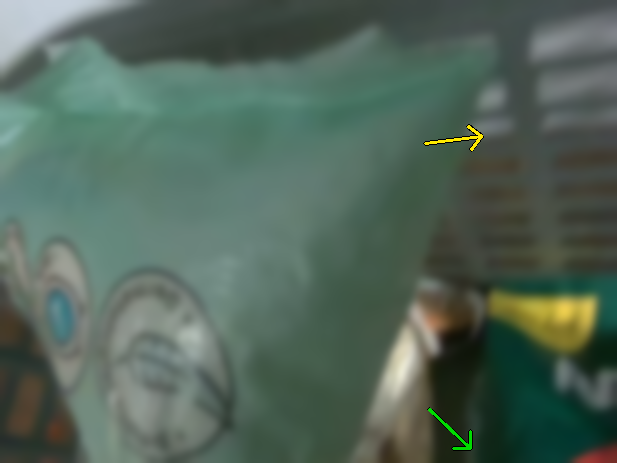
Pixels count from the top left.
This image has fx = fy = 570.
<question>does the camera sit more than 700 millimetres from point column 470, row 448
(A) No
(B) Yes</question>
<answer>(A) No</answer>
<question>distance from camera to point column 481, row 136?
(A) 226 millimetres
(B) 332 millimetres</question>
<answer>(A) 226 millimetres</answer>
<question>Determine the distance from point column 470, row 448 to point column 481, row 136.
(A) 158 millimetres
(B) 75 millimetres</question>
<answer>(A) 158 millimetres</answer>
